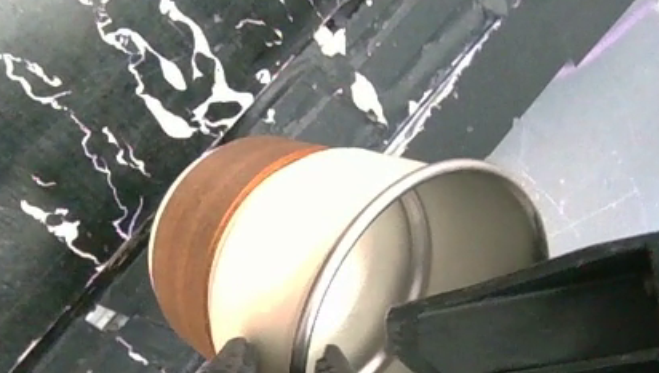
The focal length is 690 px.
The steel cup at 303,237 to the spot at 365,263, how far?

1.8 inches

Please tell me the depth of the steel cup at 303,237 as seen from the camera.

6.2 inches

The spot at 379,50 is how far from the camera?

13.8 inches

